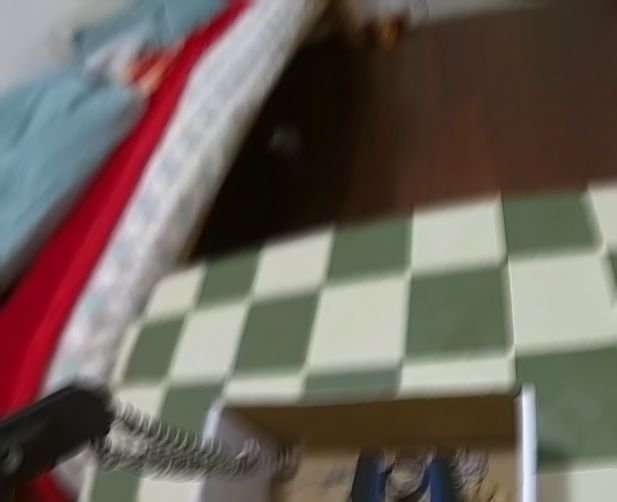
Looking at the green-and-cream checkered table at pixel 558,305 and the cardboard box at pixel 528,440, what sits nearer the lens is the cardboard box.
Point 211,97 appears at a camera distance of 89cm.
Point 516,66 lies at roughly 140cm from the camera.
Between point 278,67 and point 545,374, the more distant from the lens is point 278,67.
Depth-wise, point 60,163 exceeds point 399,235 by 35cm.
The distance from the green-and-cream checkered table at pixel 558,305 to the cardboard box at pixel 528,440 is 14cm.
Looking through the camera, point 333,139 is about 149cm away.
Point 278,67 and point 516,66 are 84cm apart.
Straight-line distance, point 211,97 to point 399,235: 65cm.
